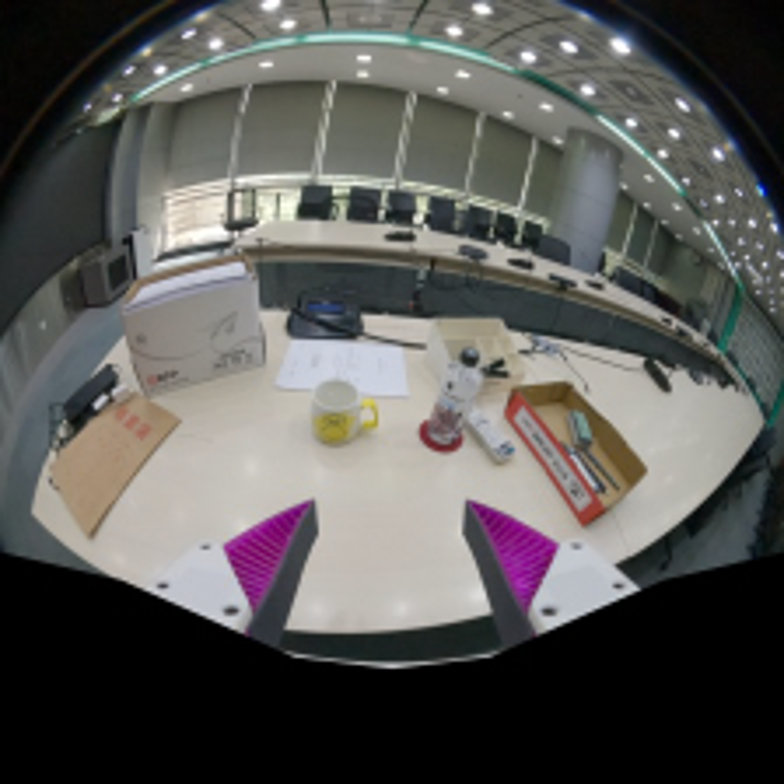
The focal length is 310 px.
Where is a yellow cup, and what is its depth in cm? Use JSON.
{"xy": [337, 411], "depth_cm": 48.5}
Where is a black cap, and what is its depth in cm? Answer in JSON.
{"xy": [470, 358], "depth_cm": 46.3}
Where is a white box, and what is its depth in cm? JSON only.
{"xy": [190, 323], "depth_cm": 50.1}
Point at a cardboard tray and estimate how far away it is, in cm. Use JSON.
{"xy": [614, 453], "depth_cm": 58.9}
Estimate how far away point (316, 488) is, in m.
0.462
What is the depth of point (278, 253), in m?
1.657
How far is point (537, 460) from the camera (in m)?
0.575
